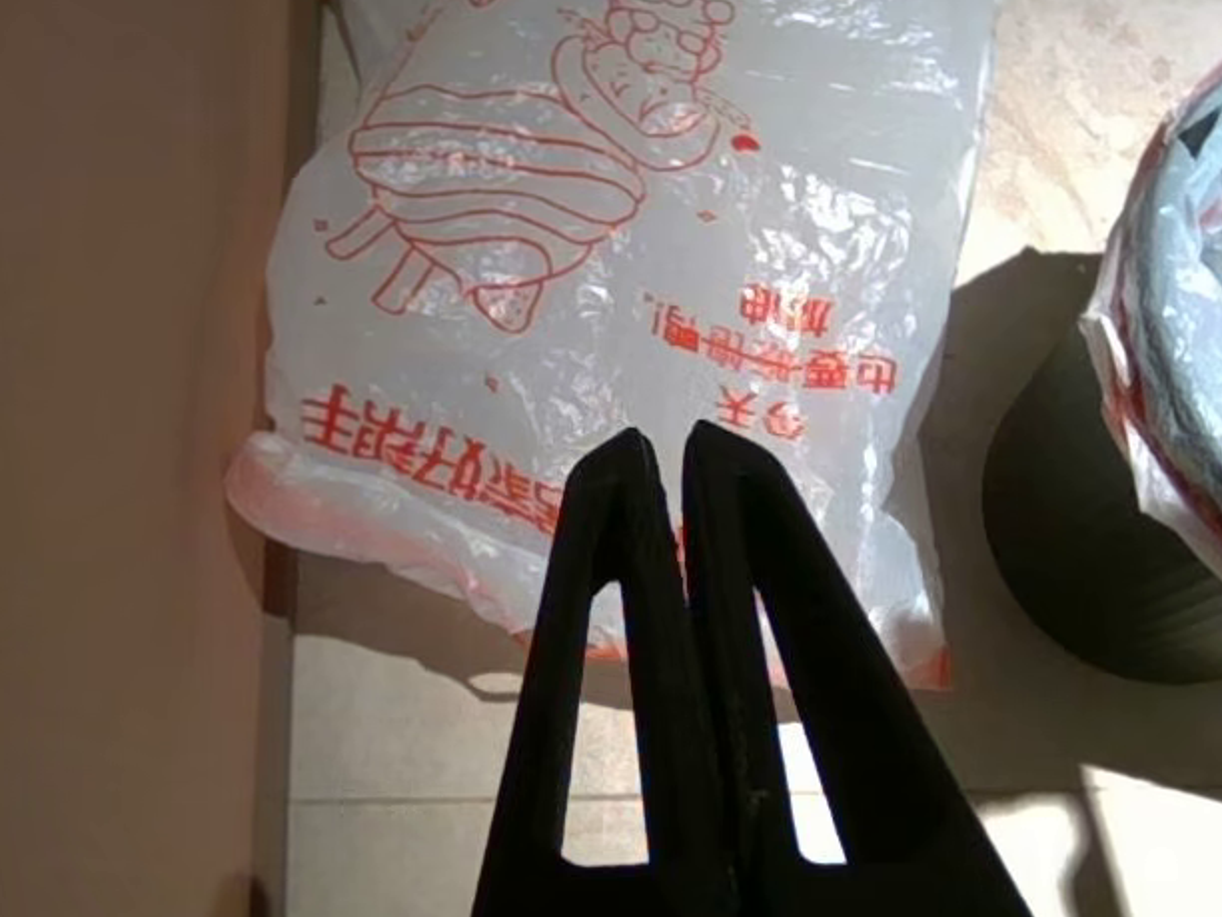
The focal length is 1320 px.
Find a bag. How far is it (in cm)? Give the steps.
Pixel: (621, 220)
Edges: (277, 235), (943, 316)
Span in pixels = √((943 - 277)² + (316 - 235)²) = 671 px
True span ≈ 36.5 cm
Depth = focal length · true span / span in pixels = 1320 · 36.5 / 671 = 71.8 cm
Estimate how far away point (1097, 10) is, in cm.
91.9
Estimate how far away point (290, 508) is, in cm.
56.1
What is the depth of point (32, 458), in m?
0.38
